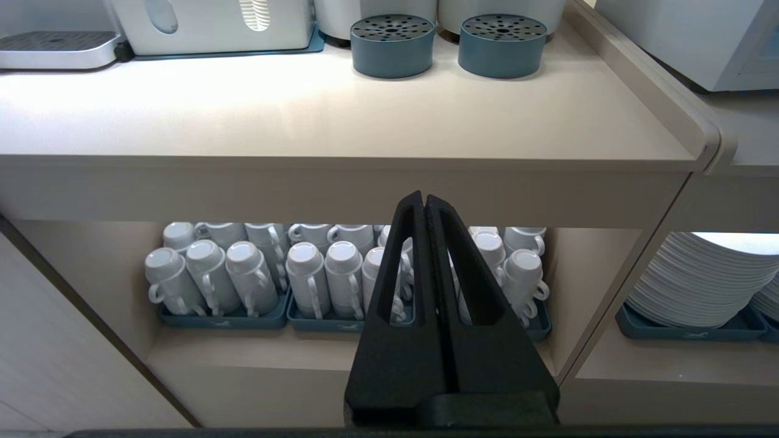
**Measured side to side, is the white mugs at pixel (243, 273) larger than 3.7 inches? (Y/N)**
N

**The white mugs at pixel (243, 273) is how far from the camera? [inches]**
30.2

